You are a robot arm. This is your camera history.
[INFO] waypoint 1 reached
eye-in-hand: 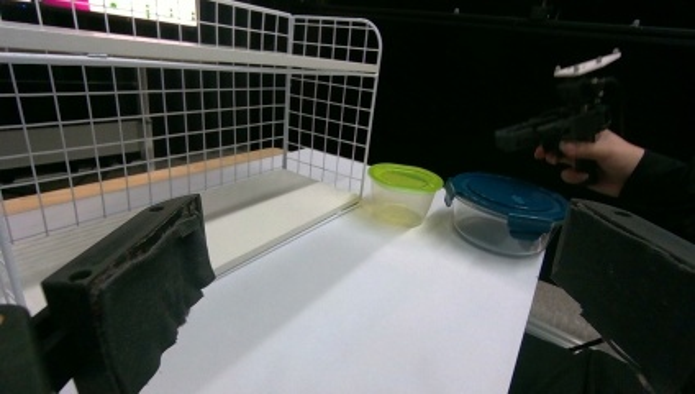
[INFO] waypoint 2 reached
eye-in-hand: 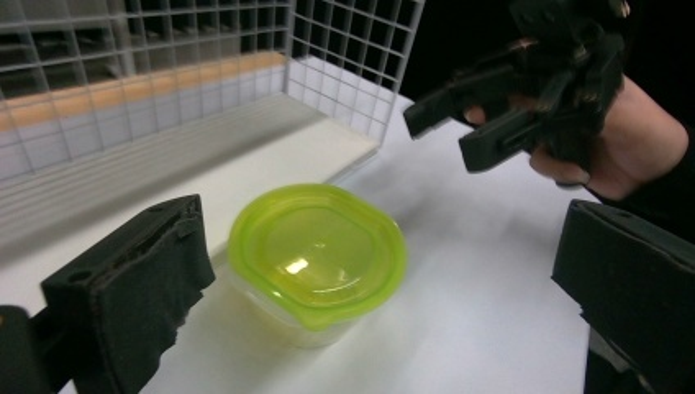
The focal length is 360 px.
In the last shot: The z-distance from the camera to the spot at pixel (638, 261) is seven centimetres.
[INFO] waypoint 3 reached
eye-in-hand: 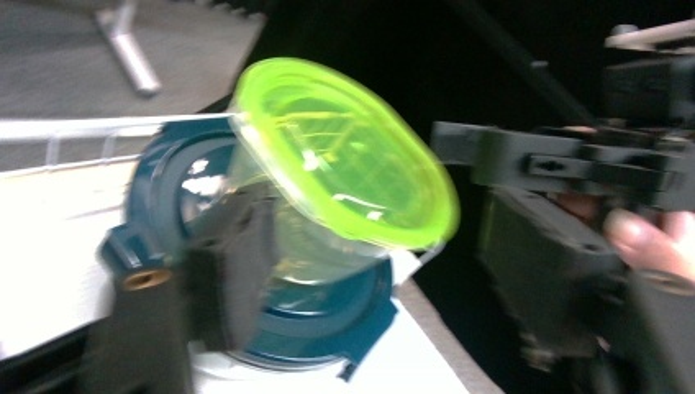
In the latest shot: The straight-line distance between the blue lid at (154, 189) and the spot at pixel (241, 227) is ten centimetres.
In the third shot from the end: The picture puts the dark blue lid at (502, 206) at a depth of forty-two centimetres.
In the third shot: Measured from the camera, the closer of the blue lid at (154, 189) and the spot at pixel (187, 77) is the blue lid at (154, 189).
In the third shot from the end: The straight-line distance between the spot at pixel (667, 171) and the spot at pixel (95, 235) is sixty-five centimetres.
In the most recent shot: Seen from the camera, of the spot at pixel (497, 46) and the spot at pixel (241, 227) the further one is the spot at pixel (497, 46).
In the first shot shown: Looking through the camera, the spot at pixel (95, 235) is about thirty-five centimetres away.
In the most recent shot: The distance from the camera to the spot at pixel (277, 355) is fourteen centimetres.
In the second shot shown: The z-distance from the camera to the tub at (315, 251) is twenty-one centimetres.
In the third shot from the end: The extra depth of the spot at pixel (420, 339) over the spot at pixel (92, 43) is nine centimetres.
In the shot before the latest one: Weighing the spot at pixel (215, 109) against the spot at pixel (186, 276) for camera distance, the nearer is the spot at pixel (186, 276).
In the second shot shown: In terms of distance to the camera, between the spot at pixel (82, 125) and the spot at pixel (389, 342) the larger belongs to the spot at pixel (82, 125).
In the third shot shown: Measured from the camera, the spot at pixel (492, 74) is one hundred four centimetres away.
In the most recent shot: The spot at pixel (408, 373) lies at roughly fifty-two centimetres from the camera.
